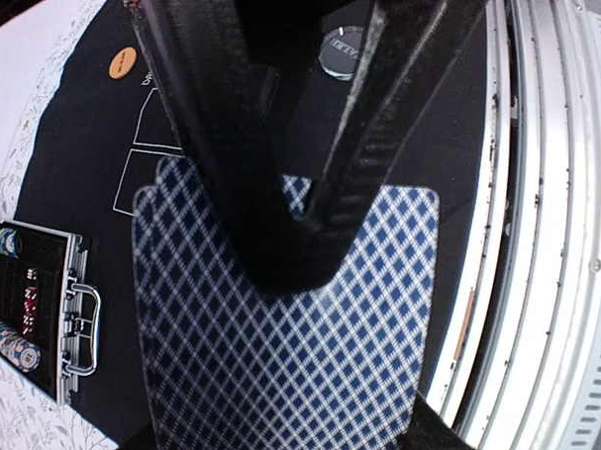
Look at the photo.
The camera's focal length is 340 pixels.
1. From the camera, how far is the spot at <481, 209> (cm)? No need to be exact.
About 24 centimetres
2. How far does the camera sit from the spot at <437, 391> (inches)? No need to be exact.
About 9 inches
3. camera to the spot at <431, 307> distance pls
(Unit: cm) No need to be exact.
About 23 centimetres
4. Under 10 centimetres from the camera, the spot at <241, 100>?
Yes
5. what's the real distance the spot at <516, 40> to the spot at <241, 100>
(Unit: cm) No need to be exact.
About 35 centimetres
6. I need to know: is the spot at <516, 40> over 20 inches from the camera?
No
